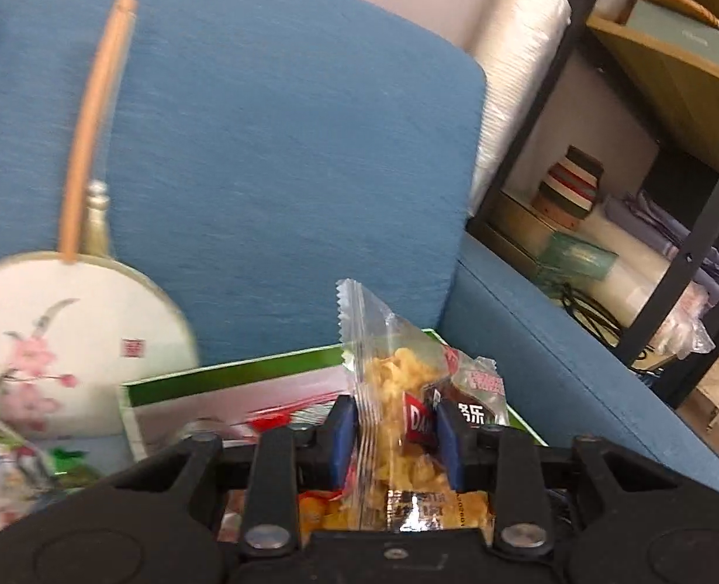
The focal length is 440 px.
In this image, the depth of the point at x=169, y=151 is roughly 240 mm.
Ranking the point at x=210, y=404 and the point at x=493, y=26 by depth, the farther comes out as the point at x=493, y=26.
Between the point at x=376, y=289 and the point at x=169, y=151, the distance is 203 mm.
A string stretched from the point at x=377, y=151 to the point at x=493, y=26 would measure 216 mm.
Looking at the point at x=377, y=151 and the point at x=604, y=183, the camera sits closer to the point at x=377, y=151.
